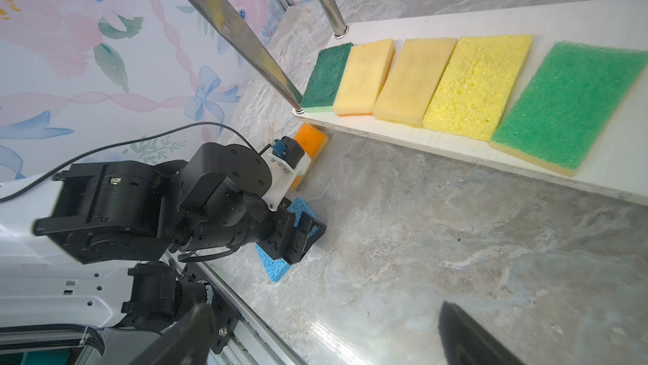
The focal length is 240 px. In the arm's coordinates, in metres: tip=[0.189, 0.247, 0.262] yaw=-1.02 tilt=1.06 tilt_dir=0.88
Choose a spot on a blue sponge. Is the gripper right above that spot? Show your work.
Blue sponge: pixel (276, 271)
Spot straight below the gripper: (426, 318)
Error right in the picture ≈ -0.223 m
Error up in the picture ≈ 0.067 m
Picture right, in the arm's axes = (cos(yaw), sin(yaw)) = (cos(-1.02), sin(-1.02)) = (0.523, -0.852)
Picture up, in the arm's axes = (-sin(yaw), cos(yaw)) = (0.852, 0.523)
Move = error right × picture right + error up × picture up = -0.223 × (0.523, -0.852) + 0.067 × (0.852, 0.523) = (-0.060, 0.225) m
New position = tip + move = (0.189, 0.247) + (-0.060, 0.225) = (0.129, 0.472) m
Length of the move = √((-0.060)² + 0.225²) = 0.233 m
Lined up (within 0.02 m)? 0.233 ≥ 0.02, so no
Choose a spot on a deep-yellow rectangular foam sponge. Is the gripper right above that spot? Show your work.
Deep-yellow rectangular foam sponge: pixel (417, 70)
Spot straight below the gripper: (426, 318)
Error right in the picture ≈ 0.056 m, ignoring height (the point only appears left of the landing spot because of the viewpoint)
Error up in the picture ≈ 0.269 m
Picture right, in the arm's axes = (cos(yaw), sin(yaw)) = (cos(-1.02), sin(-1.02)) = (0.523, -0.852)
Picture up, in the arm's axes = (-sin(yaw), cos(yaw)) = (0.852, 0.523)
Move = error right × picture right + error up × picture up = 0.056 × (0.523, -0.852) + 0.269 × (0.852, 0.523) = (0.258, 0.093) m
New position = tip + move = (0.189, 0.247) + (0.258, 0.093) = (0.447, 0.340) m
Length of the move = √(0.258² + 0.093²) = 0.274 m
Lined up (within 0.02 m)? 0.274 ≥ 0.02, so no
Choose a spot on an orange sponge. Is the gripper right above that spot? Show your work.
Orange sponge: pixel (311, 138)
Spot straight below the gripper: (426, 318)
Error right in the picture ≈ -0.149 m
Error up in the picture ≈ 0.286 m
Picture right, in the arm's axes = (cos(yaw), sin(yaw)) = (cos(-1.02), sin(-1.02)) = (0.523, -0.852)
Picture up, in the arm's axes = (-sin(yaw), cos(yaw)) = (0.852, 0.523)
Move = error right × picture right + error up × picture up = -0.149 × (0.523, -0.852) + 0.286 × (0.852, 0.523) = (0.166, 0.277) m
New position = tip + move = (0.189, 0.247) + (0.166, 0.277) = (0.355, 0.524) m
Length of the move = √(0.166² + 0.277²) = 0.323 m
Lined up (within 0.02 m)? 0.323 ≥ 0.02, so no
